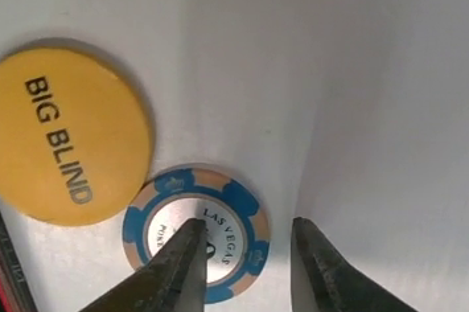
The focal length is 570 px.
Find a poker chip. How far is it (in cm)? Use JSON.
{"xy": [193, 192], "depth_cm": 15.0}
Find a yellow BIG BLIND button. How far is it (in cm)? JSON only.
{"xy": [61, 128], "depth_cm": 14.4}
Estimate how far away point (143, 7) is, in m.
0.136
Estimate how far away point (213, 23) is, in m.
0.136
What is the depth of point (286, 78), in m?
0.140
